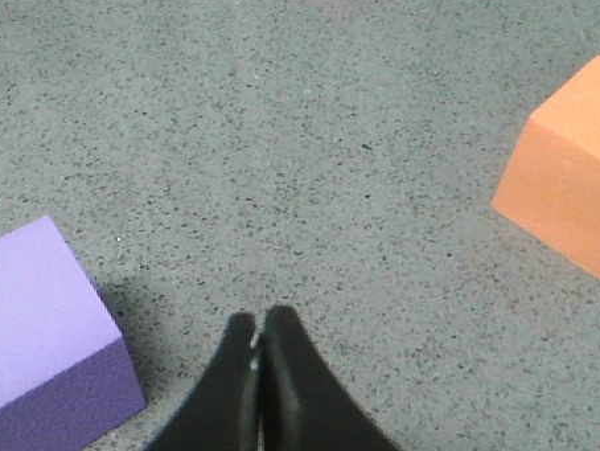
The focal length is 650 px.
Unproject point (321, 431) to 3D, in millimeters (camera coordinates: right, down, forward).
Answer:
(2, 24, 79)

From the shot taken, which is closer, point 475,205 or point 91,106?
point 475,205

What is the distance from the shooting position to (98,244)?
30.1 cm

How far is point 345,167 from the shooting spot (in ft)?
1.110

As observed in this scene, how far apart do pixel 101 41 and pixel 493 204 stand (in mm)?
246

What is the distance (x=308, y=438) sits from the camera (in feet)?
0.255

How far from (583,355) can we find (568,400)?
2.3 centimetres

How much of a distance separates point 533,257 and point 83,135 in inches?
9.19

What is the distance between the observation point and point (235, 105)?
0.360 m

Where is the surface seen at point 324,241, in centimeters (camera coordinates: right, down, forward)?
(1.2, 0.7, 31.0)

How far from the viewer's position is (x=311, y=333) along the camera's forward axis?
0.282 metres

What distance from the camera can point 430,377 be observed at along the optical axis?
275 mm

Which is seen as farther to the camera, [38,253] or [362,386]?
[362,386]

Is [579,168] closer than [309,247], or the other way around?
[579,168]

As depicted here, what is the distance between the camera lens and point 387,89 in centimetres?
37.5

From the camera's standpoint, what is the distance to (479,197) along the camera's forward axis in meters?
0.332

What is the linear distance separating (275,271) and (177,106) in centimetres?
11.9

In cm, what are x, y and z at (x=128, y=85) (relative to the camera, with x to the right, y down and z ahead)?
(-9.8, -8.0, 36.5)

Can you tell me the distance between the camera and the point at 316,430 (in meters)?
0.079

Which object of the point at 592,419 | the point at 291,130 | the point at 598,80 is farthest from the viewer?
the point at 291,130

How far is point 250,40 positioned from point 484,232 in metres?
0.183

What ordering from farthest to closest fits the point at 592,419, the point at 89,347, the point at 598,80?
the point at 598,80, the point at 592,419, the point at 89,347
